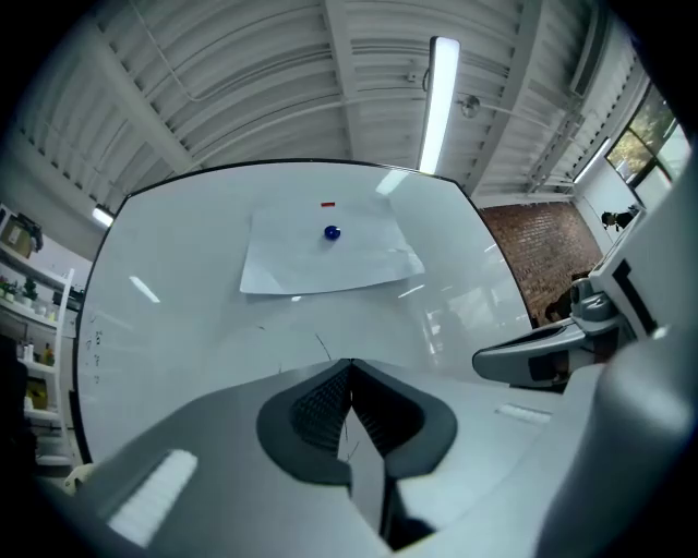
Please report the distance between the lens and the paper. In cm, please. Just the number.
26.2
